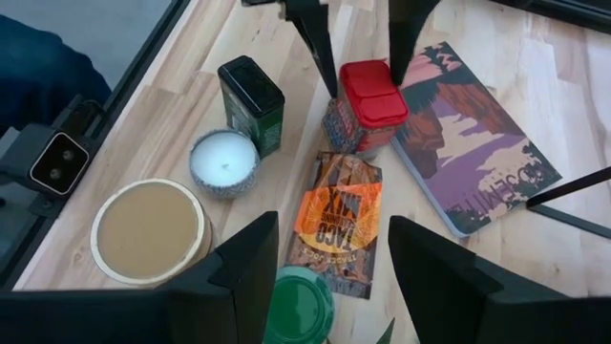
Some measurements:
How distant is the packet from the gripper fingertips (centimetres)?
18.0
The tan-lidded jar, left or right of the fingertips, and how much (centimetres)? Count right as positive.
-9.7
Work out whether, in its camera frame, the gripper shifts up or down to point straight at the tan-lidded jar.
down
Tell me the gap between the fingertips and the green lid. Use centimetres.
7.7
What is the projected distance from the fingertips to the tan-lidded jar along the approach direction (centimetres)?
4.9
